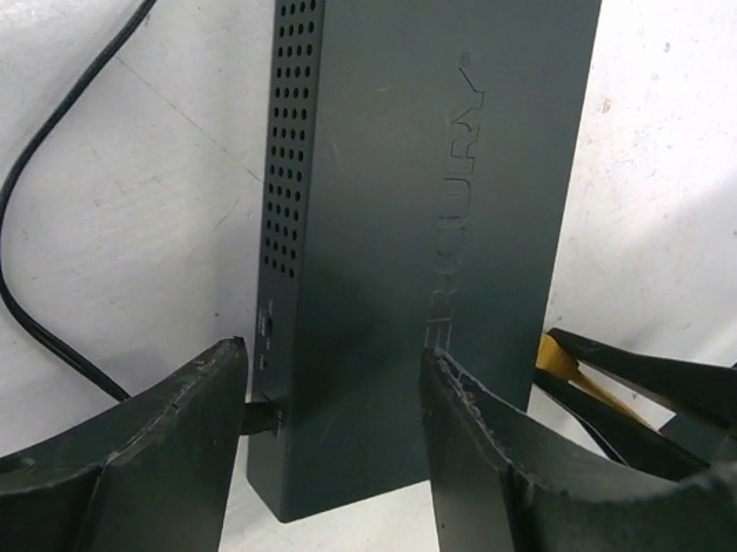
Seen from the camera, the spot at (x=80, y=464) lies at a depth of 7 centimetres.
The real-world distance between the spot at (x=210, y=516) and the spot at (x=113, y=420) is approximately 3 centimetres.
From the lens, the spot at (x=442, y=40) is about 16 centimetres away.
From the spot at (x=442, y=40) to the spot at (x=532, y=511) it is 13 centimetres.
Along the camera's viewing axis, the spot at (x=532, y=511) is 6 centimetres out.
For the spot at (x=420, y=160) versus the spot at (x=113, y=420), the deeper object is the spot at (x=420, y=160).
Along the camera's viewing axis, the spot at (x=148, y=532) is 8 centimetres out.
